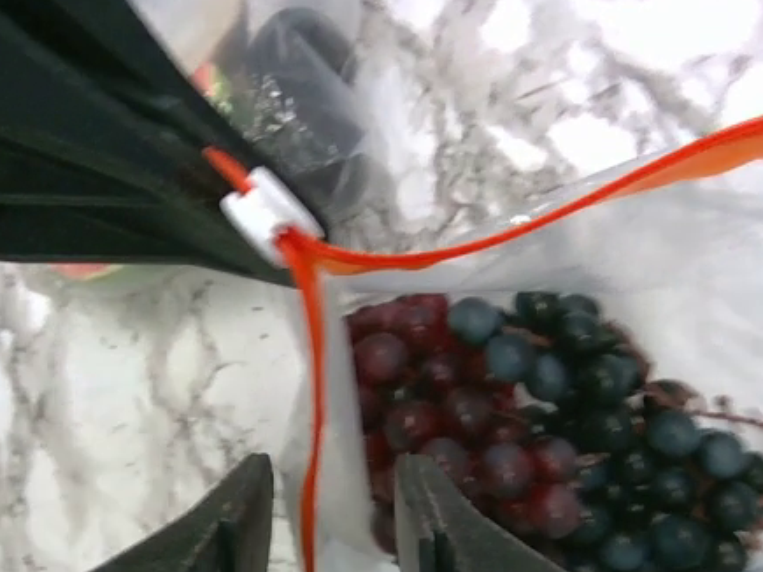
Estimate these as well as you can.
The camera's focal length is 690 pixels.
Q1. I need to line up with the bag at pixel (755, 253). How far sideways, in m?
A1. right 0.212 m

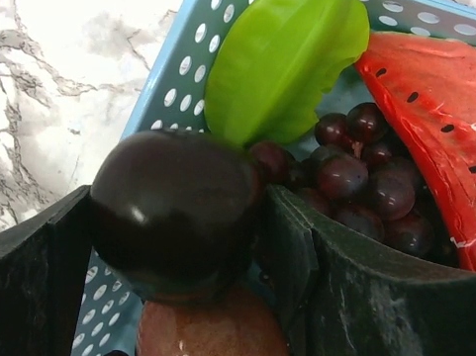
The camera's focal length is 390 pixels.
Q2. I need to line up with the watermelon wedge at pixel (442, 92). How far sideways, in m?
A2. right 0.107 m

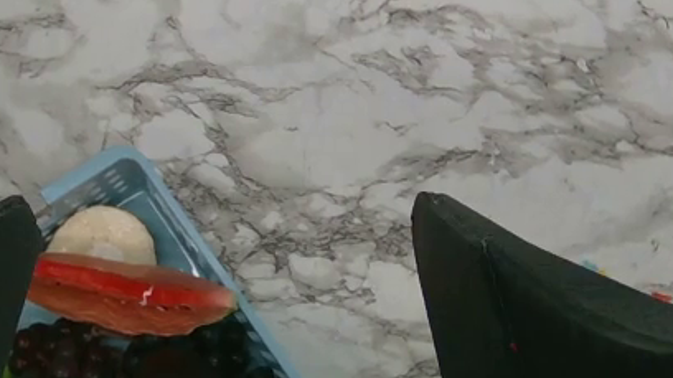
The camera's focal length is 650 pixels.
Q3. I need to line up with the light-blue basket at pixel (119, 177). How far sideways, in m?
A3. left 0.082 m

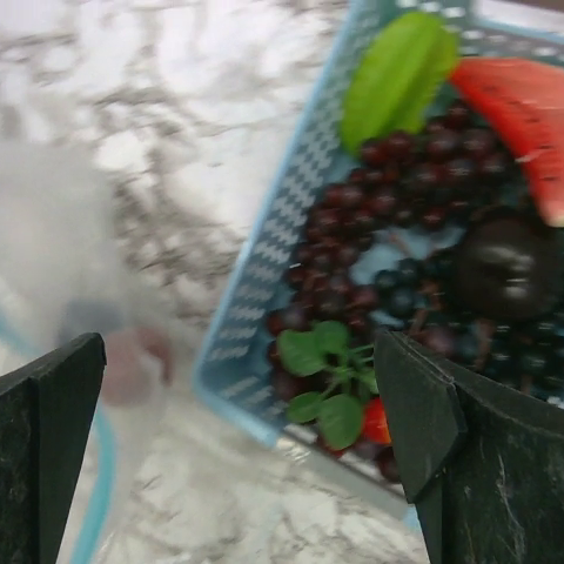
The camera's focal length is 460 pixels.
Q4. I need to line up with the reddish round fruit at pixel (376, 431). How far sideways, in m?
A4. right 0.071 m

